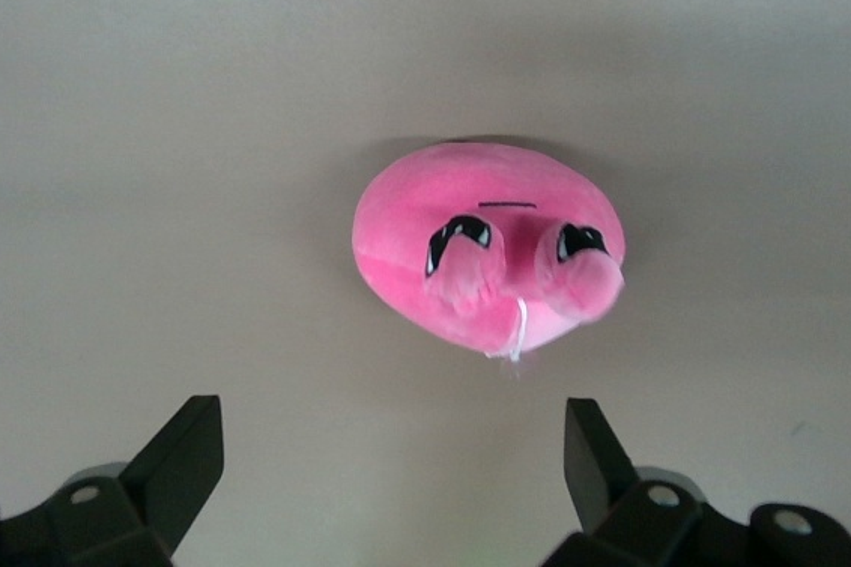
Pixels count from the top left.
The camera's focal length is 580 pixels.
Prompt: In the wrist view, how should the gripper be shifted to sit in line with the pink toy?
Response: 40 millimeters to the right / 34 millimeters up.

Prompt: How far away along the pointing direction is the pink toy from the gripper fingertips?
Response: 141 millimeters.

